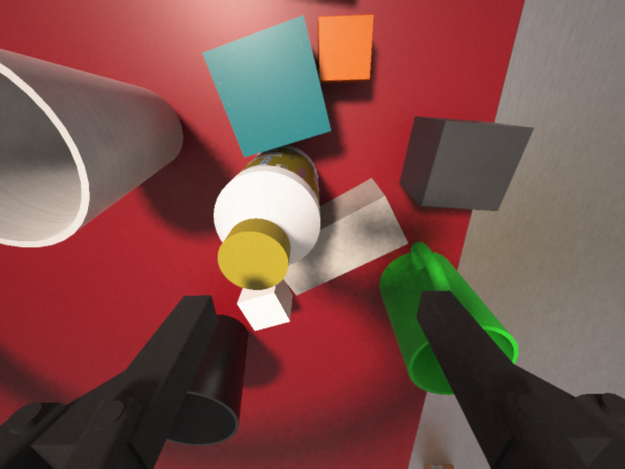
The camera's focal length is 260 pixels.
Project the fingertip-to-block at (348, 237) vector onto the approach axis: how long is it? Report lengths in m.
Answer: 0.109
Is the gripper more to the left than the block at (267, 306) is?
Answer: no
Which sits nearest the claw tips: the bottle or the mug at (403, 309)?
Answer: bottle
